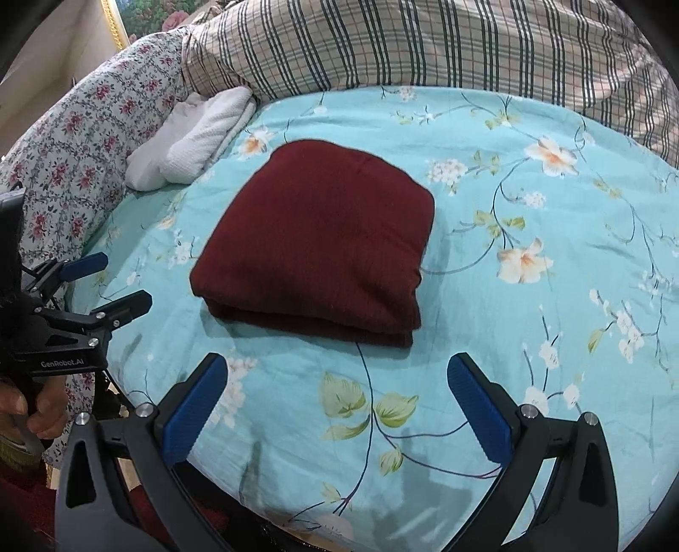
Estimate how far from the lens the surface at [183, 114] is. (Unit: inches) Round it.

22

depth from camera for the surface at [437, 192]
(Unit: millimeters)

322

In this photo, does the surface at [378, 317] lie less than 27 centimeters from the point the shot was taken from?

Yes.

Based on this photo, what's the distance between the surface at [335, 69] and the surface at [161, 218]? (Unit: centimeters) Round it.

50

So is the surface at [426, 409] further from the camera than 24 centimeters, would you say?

No.

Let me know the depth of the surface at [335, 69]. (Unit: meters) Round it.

0.45

